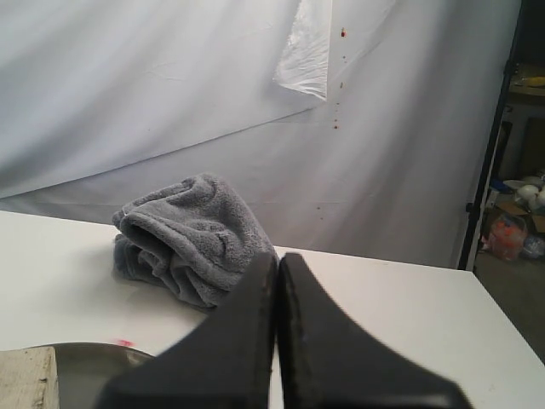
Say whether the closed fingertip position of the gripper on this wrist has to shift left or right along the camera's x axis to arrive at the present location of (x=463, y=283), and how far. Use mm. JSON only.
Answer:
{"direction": "right", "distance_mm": 305}

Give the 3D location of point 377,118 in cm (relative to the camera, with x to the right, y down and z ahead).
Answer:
(30.5, -20.0, 120.8)

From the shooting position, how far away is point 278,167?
49.31 inches

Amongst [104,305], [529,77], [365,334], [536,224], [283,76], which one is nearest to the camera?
[365,334]

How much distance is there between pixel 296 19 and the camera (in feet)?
3.614

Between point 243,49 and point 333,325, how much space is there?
114.8 cm

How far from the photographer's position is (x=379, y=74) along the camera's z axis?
1.173m

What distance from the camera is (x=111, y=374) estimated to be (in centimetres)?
40.2

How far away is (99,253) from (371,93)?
85.7 centimetres

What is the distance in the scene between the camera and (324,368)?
61 mm

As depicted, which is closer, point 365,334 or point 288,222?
point 365,334

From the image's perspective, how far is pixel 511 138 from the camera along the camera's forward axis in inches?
148.40

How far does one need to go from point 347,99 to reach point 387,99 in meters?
0.112

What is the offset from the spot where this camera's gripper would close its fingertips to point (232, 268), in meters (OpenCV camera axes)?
(-0.052, 0.069, 0.414)

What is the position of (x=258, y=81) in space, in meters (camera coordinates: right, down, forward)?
(-0.037, -0.297, 1.176)

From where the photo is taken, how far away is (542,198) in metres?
3.109

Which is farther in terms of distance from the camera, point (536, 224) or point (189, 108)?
point (536, 224)

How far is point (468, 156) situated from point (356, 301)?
32.14 inches

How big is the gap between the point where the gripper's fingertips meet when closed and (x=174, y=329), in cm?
40.3

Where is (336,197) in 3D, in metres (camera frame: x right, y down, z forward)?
(0.199, 0.029, 1.280)

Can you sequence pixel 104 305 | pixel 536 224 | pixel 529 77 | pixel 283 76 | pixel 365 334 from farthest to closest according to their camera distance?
pixel 529 77
pixel 536 224
pixel 283 76
pixel 104 305
pixel 365 334

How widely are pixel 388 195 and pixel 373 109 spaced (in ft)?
0.872

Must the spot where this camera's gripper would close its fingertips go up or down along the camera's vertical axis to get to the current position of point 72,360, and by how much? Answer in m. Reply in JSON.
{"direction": "down", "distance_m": 0.133}

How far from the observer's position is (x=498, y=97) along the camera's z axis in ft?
3.820

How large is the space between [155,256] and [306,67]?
30.41 inches

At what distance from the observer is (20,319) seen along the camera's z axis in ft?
1.543

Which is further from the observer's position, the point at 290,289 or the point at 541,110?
the point at 541,110
